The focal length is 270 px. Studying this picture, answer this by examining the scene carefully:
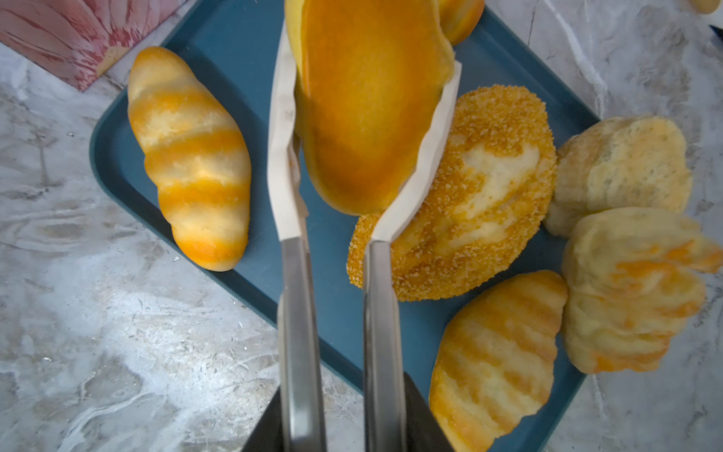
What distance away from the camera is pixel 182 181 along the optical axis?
0.152m

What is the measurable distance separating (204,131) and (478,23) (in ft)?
0.719

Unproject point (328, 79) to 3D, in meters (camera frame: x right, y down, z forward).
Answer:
(-0.011, -0.043, 0.086)

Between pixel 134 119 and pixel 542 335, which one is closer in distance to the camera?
pixel 134 119

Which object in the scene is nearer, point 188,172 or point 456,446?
point 188,172

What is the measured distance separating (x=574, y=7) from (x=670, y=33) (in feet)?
0.324

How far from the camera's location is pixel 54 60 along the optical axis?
15.0 centimetres

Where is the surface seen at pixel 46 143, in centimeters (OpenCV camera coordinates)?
(-21.1, -5.2, 17.3)

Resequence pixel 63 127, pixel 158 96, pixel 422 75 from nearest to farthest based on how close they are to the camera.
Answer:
pixel 422 75 < pixel 158 96 < pixel 63 127

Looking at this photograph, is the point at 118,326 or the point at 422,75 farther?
the point at 118,326

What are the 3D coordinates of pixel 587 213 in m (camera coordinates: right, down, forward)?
(0.152, -0.008, 0.194)

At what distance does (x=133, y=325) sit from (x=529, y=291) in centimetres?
27.2

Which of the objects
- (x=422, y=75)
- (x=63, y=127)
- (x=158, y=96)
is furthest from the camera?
(x=63, y=127)

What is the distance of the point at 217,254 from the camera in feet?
0.527

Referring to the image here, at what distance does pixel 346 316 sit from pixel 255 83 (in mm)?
170

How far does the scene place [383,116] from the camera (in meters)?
0.094

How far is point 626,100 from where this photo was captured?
256 mm

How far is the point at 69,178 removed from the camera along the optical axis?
174mm

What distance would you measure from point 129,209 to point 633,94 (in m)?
0.410

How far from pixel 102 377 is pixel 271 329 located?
0.114m

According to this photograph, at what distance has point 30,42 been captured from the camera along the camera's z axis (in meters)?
0.136

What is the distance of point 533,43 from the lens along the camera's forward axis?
241 millimetres

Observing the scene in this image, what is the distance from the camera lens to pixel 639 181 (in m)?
0.187
